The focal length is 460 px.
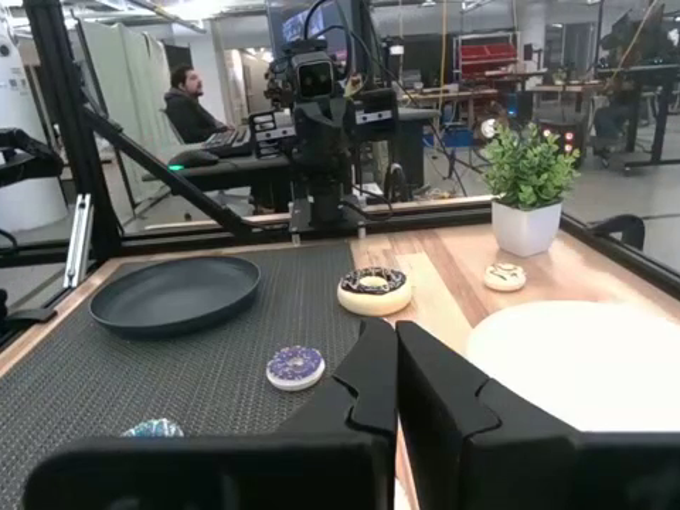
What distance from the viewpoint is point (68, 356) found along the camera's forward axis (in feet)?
1.532

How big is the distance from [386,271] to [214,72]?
11.769ft

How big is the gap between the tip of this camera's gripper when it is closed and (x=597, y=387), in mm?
314

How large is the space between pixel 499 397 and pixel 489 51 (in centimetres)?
365.9

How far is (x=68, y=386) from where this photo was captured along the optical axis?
419mm

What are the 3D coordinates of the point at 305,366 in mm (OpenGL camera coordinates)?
(-29, -94, -392)

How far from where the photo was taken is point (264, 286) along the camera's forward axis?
586mm

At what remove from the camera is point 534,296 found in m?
0.505

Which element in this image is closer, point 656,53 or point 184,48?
point 656,53

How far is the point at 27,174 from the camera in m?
0.705

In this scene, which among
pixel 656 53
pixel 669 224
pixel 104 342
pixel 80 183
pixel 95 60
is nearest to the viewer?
pixel 104 342

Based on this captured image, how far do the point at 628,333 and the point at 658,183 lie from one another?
321.9 cm

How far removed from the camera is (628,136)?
3.170 m

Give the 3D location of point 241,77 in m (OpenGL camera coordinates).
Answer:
(-0.761, 1.375, -3.615)

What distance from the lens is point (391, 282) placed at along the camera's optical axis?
51.0 centimetres

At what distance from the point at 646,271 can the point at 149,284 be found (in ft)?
1.958

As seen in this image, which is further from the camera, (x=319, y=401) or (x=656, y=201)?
(x=656, y=201)

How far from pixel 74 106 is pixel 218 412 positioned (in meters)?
0.525

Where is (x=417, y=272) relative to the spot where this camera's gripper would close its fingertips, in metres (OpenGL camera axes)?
(0.086, -0.003, -0.484)

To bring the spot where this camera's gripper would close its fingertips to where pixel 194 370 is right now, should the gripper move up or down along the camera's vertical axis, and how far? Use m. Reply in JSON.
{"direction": "down", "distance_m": 0.086}

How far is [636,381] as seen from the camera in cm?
34.7

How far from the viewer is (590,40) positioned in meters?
3.119

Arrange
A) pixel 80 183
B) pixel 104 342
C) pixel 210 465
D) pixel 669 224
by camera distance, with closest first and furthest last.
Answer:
pixel 210 465 → pixel 104 342 → pixel 80 183 → pixel 669 224

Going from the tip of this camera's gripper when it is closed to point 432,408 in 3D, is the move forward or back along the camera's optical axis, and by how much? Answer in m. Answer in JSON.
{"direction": "back", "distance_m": 0.036}

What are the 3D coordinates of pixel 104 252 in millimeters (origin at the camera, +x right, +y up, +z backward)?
(-363, 3, -720)

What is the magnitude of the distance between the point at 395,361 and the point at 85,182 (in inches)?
28.57

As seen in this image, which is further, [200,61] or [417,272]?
[200,61]
